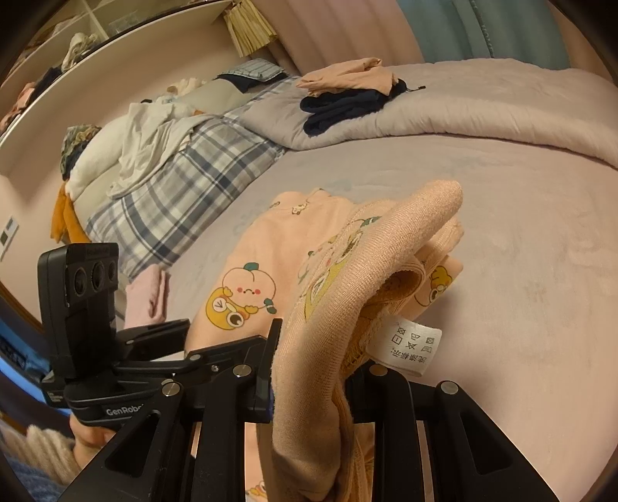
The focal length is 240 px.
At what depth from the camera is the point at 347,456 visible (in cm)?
6.4

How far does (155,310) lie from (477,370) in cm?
52.3

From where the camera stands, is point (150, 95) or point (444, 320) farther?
point (150, 95)

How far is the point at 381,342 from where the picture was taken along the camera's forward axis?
9.3cm

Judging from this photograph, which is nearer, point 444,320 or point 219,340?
point 219,340

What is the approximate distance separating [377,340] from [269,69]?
1.29 m

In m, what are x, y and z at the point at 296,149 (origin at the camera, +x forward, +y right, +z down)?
(0.653, -0.036, -0.347)

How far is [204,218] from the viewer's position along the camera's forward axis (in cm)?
59.1

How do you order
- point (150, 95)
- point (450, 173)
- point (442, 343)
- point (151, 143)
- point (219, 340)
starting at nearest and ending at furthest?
point (219, 340)
point (442, 343)
point (450, 173)
point (151, 143)
point (150, 95)

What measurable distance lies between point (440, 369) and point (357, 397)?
13.9 centimetres

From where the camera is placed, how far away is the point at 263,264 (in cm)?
13.5

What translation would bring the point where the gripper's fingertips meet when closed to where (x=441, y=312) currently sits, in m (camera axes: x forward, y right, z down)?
(0.063, 0.120, 0.007)

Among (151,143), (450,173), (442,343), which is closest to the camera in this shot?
(442,343)

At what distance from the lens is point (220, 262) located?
0.44m

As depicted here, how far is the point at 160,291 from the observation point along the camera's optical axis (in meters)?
0.46

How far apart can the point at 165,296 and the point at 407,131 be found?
0.65m

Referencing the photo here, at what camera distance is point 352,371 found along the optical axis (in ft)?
0.26

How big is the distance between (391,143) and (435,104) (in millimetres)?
141

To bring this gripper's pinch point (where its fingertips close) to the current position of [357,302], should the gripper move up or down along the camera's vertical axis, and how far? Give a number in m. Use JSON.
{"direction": "up", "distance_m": 0.027}

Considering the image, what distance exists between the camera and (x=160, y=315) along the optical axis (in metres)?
0.40

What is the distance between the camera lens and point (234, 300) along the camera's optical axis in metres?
0.13

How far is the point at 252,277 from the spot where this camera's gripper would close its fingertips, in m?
0.04

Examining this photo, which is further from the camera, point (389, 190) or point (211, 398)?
point (389, 190)

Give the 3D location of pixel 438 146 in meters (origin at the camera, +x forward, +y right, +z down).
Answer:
(0.376, 0.255, -0.233)

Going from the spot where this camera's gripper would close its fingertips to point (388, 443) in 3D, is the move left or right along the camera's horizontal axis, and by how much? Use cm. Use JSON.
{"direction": "right", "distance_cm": 1.9}

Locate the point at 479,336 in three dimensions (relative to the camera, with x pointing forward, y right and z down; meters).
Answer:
(0.159, 0.145, 0.061)

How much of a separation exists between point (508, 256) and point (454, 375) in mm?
138
